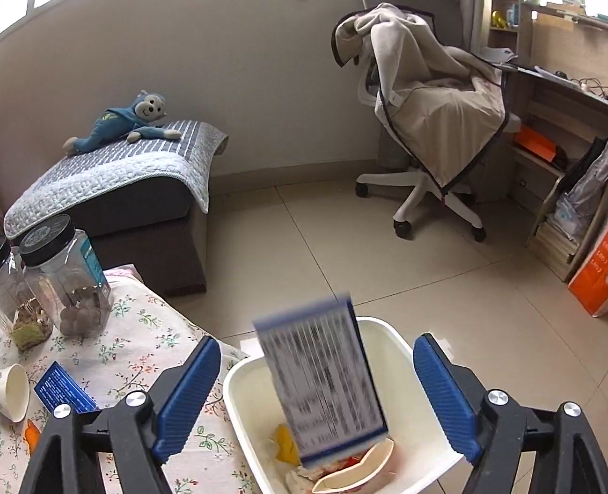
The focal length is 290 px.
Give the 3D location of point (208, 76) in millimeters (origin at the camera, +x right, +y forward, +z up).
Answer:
(-369, 929, 656)

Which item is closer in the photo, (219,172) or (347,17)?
(347,17)

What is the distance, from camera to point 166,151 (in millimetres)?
574

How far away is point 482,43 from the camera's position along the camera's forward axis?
966 millimetres

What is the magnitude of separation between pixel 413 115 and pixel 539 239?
74.3 centimetres

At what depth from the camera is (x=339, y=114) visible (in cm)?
118.0

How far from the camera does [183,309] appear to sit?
0.71 meters

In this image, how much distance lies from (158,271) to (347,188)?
887 mm

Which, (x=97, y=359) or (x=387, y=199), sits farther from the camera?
(x=387, y=199)

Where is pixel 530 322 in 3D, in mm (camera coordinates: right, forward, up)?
(670, 640, -212)

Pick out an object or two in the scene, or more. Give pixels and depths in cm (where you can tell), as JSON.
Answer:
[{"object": "tipped paper cup", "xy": [10, 390]}, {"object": "blue-edged box", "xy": [323, 381]}, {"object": "table", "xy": [145, 330], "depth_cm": 35.1}, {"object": "small blue box", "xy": [66, 390]}, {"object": "crushed paper cup", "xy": [354, 470], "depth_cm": 32.3}, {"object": "white bin", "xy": [421, 465], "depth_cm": 29.2}]

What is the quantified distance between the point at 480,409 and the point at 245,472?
258 mm

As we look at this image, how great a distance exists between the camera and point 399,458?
0.34 metres

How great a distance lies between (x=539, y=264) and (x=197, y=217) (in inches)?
47.67

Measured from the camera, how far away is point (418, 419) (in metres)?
0.31

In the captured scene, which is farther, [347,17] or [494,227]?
[494,227]

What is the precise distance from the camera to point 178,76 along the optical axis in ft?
2.90

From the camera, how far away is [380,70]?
2.140ft
